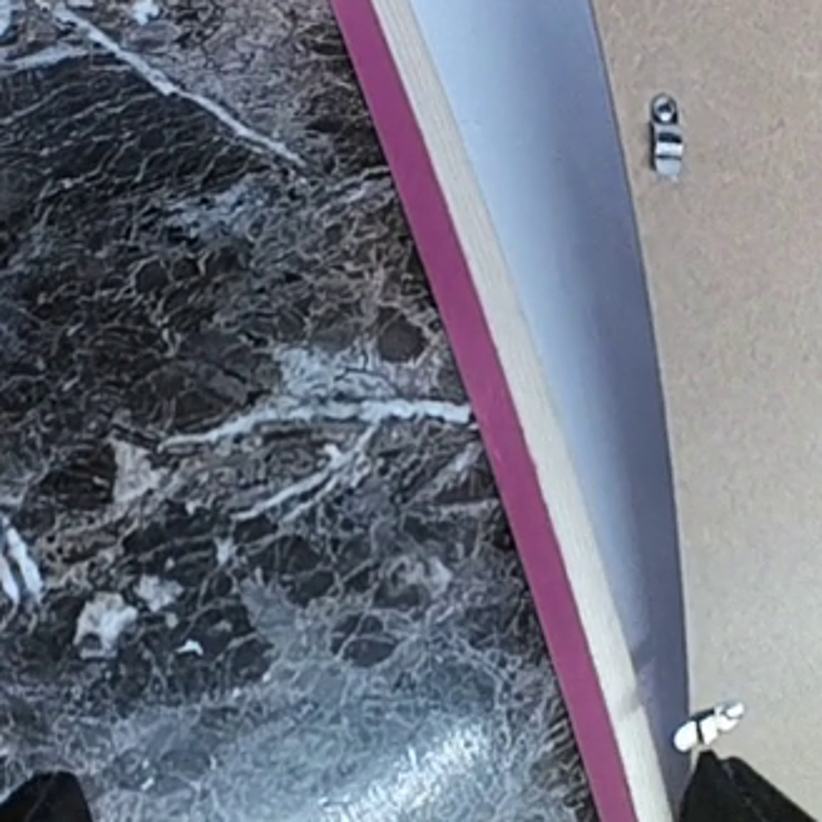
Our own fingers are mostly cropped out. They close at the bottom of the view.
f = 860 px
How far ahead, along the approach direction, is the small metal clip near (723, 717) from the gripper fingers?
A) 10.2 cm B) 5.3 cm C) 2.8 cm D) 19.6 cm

A)

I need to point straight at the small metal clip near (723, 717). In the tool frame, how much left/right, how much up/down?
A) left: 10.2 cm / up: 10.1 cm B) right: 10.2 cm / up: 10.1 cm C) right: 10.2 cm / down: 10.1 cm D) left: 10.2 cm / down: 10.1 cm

C)

